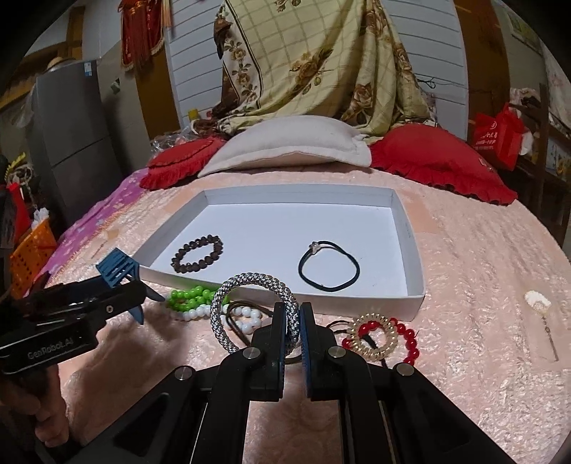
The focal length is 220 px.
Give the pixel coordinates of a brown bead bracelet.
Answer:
[218, 246]

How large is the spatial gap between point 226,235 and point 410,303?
24.9 centimetres

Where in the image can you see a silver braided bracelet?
(250,280)

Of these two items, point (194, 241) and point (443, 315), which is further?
point (194, 241)

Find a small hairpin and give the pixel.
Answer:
(538, 307)

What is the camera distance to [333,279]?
0.709ft

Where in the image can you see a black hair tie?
(300, 268)

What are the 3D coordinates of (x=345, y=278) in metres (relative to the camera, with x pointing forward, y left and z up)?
(0.214, -0.058, -0.025)

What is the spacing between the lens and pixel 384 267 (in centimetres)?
21.9

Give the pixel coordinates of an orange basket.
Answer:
(32, 246)

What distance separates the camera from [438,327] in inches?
6.01

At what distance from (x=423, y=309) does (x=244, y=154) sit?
485mm

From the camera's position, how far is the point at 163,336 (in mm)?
184

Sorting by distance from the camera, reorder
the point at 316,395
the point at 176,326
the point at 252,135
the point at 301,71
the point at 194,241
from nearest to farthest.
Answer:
the point at 316,395 → the point at 176,326 → the point at 194,241 → the point at 252,135 → the point at 301,71

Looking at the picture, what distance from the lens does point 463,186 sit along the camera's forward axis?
12.83 inches

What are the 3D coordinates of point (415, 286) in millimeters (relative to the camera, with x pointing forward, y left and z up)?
(174, -116, -29)

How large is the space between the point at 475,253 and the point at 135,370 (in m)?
0.411

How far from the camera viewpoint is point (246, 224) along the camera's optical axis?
0.320 m

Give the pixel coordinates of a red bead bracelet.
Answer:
(413, 348)

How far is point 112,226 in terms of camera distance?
16.95 inches

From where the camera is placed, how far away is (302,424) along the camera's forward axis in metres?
0.116

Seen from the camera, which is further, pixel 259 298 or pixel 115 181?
pixel 115 181

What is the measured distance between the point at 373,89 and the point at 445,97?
460mm
